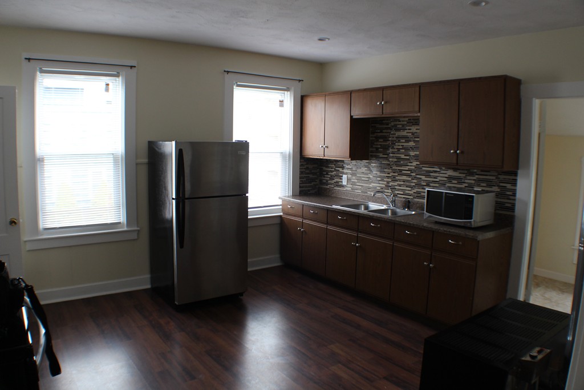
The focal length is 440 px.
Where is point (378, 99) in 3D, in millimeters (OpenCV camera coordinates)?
(840, -926, 4234)

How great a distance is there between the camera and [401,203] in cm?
448

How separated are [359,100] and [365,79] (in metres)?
0.52

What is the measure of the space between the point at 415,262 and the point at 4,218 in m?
3.28

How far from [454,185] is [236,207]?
6.65ft

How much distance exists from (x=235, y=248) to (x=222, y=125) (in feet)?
4.60

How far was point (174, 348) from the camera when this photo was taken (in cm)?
319

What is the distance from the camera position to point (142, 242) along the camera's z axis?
14.3 ft

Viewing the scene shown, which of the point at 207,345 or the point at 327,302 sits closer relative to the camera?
the point at 207,345

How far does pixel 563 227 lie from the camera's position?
476 cm

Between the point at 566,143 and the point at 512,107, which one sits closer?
the point at 512,107

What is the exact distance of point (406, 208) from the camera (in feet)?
14.5

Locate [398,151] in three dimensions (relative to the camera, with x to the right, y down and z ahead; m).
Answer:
(1.10, -0.45, 4.47)

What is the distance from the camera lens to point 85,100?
12.9 ft

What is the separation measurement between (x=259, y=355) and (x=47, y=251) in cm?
222

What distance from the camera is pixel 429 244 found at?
355cm

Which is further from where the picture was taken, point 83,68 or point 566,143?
point 566,143

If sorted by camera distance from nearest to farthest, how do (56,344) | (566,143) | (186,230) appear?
(56,344), (186,230), (566,143)

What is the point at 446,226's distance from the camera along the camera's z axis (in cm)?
350

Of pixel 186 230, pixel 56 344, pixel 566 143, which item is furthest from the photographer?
pixel 566 143

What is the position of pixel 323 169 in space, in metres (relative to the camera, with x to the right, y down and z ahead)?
(0.39, -0.33, 5.52)

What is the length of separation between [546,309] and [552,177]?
4.24 m

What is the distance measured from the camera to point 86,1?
2979 millimetres
